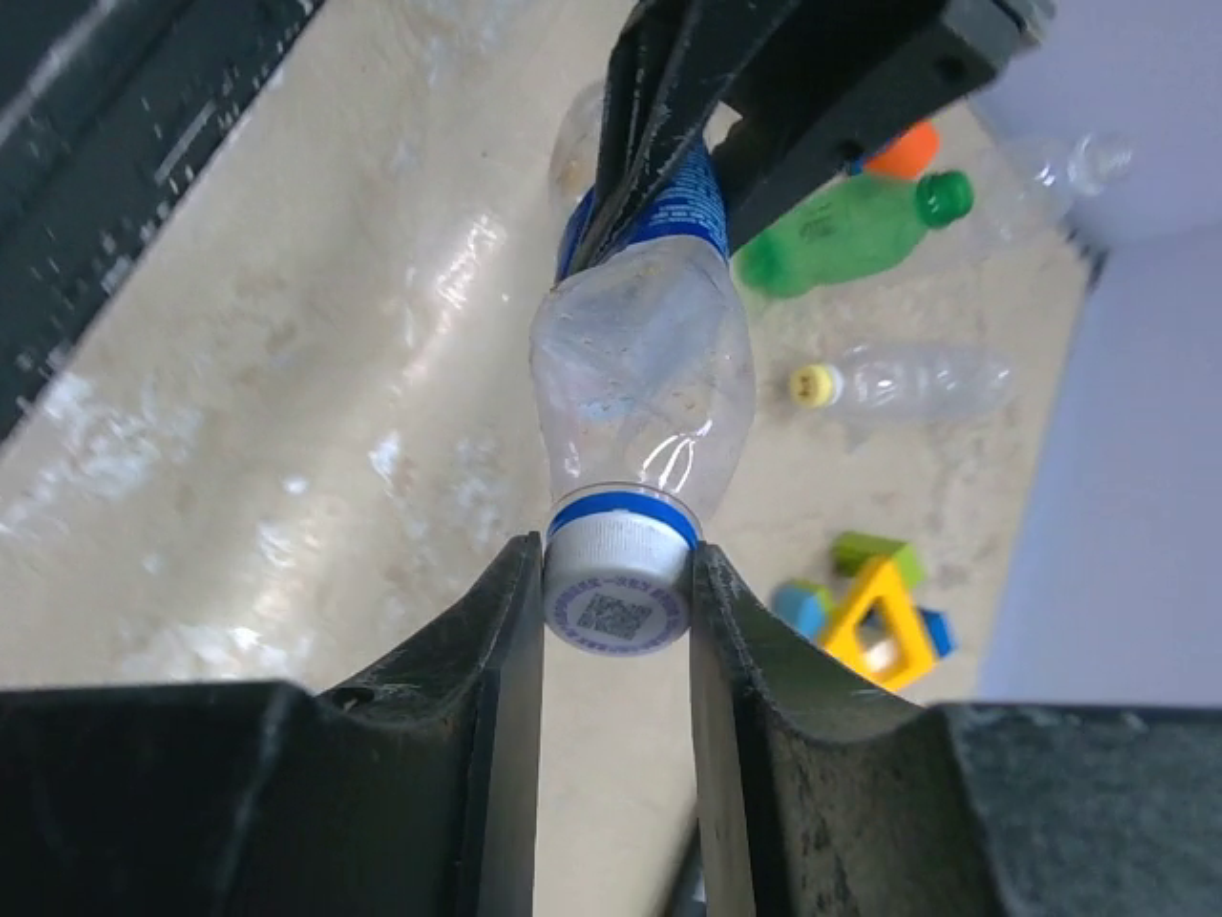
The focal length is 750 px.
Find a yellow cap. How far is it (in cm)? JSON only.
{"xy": [812, 383], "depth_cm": 51.4}
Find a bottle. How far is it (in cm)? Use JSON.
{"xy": [884, 383], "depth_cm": 53.0}
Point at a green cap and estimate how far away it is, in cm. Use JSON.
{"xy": [944, 191], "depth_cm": 41.1}
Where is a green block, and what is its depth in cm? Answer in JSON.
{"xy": [854, 549], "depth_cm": 55.9}
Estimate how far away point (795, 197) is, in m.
0.207
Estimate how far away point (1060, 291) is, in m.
0.773
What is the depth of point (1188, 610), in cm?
61.3
